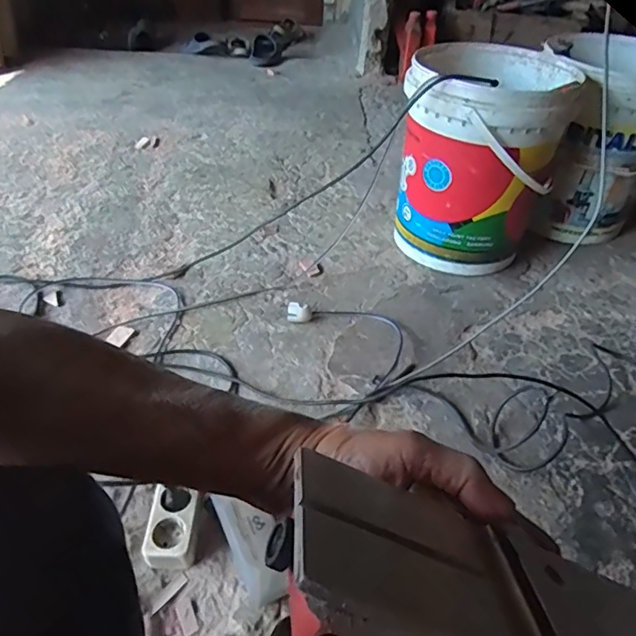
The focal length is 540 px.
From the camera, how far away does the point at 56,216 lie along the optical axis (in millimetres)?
1246

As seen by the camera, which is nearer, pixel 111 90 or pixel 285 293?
pixel 285 293

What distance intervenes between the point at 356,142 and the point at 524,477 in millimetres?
1132

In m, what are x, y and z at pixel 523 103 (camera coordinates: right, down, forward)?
(0.326, -0.341, 0.855)

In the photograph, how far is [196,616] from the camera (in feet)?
2.007

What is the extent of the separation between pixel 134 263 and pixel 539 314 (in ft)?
2.706

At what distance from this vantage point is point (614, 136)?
1030 millimetres

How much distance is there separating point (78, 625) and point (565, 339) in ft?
3.029

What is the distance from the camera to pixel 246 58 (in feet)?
7.129

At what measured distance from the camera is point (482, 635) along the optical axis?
202mm

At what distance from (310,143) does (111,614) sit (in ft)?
4.856

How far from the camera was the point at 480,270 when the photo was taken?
1.090 metres

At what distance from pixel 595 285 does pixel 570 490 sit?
52.1cm

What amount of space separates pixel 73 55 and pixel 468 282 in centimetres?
177.1

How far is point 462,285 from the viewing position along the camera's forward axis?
42.54 inches

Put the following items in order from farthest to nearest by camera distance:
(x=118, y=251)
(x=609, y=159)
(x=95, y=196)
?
1. (x=95, y=196)
2. (x=118, y=251)
3. (x=609, y=159)

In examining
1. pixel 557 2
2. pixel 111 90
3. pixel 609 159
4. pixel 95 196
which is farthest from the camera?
pixel 557 2

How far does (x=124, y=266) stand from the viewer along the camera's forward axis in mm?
1137

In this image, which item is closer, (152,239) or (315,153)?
(152,239)

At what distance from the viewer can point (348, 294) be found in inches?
41.41

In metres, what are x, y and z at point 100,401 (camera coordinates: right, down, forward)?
(-0.107, 0.041, 0.265)

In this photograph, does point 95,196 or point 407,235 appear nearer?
point 407,235

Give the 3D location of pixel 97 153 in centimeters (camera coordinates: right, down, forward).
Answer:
(-60.7, -45.2, 148.2)
